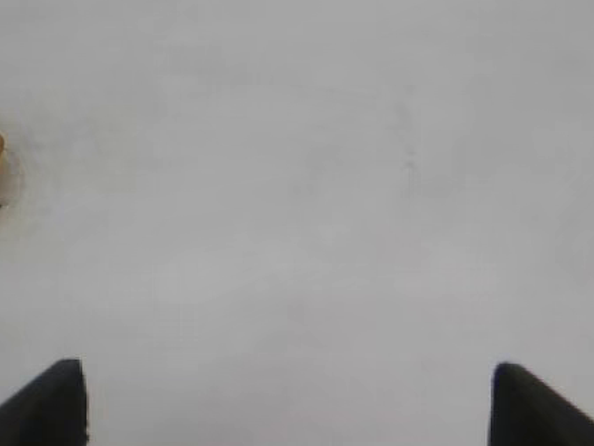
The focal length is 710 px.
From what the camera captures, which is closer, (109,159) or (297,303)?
(297,303)

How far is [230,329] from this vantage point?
38.0 cm

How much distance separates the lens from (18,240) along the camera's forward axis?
42.8cm

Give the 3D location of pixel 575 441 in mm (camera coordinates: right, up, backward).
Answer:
(36, -28, -94)

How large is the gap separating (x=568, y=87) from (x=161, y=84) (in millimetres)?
288

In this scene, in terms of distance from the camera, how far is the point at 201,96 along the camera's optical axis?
0.511 meters

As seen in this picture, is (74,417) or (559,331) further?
(559,331)

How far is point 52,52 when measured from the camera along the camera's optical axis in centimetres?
55.4

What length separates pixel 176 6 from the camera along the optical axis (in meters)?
0.591

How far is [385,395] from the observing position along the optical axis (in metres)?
0.351

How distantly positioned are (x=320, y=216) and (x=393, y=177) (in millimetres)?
57

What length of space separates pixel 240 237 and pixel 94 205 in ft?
0.319

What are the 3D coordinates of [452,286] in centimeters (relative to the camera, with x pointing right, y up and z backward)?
(8.5, -3.5, -39.3)

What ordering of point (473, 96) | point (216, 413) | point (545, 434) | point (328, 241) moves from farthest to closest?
1. point (473, 96)
2. point (328, 241)
3. point (216, 413)
4. point (545, 434)

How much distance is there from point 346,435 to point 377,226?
132mm

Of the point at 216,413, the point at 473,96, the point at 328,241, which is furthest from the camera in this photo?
the point at 473,96

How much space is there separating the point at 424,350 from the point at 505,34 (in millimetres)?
288

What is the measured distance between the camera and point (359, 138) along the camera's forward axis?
0.474m

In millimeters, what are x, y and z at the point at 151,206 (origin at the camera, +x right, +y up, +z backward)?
(-90, 10, -441)

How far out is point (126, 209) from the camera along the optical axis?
44.1 centimetres

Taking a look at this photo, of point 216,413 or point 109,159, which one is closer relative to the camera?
point 216,413

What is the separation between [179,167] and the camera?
463 mm
